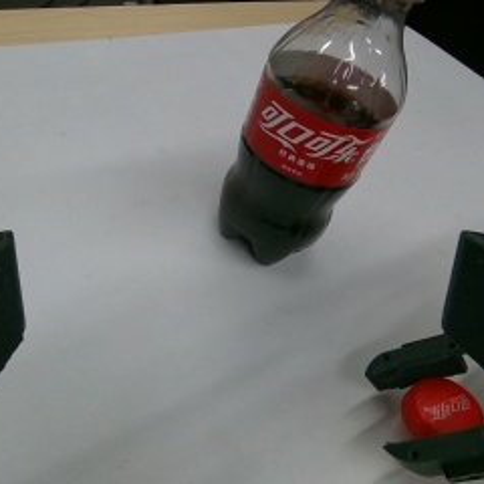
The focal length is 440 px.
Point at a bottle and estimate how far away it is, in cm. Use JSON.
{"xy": [329, 97], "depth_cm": 17.3}
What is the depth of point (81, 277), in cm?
21.6
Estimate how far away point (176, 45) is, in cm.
38.0
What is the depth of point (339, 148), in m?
0.183
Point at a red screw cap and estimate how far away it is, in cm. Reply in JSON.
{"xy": [442, 408], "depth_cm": 18.4}
